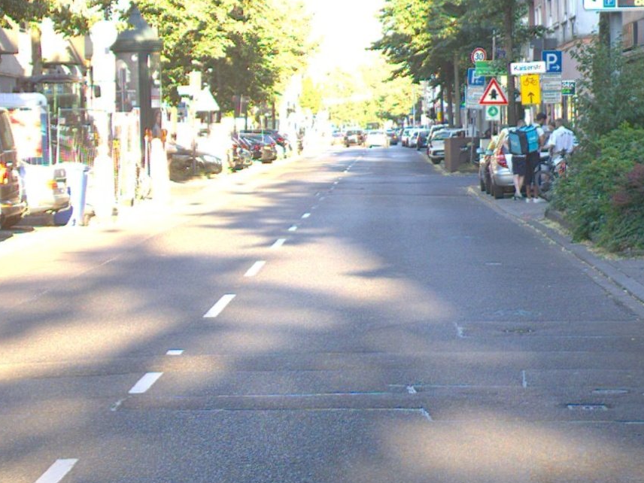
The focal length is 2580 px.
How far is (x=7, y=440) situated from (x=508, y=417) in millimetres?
2650

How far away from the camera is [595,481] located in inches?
444

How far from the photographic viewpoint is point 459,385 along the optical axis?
50.6ft

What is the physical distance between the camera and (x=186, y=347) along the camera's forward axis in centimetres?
1836

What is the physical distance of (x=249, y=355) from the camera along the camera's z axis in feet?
57.8

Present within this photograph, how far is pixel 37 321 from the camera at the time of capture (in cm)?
2147

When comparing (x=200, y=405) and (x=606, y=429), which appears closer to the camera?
(x=606, y=429)

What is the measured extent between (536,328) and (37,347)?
384cm

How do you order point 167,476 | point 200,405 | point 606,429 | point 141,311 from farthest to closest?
point 141,311
point 200,405
point 606,429
point 167,476

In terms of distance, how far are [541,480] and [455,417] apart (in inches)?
103

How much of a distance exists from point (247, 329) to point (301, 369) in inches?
128

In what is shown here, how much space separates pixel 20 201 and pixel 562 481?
26.0m

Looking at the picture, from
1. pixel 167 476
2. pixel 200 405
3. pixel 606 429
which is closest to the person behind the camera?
pixel 167 476

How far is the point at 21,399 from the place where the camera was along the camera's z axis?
15.2m

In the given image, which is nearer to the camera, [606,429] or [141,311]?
[606,429]

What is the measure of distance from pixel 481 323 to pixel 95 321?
335 cm

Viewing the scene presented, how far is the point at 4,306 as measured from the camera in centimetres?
2386

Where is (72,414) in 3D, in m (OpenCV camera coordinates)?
(-1.37, 0.94, 14.29)

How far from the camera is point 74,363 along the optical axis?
17391mm

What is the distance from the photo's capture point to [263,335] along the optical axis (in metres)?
19.1

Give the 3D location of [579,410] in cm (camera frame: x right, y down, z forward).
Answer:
(143, 93, 1428)

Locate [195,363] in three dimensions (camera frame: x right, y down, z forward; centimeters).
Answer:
(-83, 80, 1716)
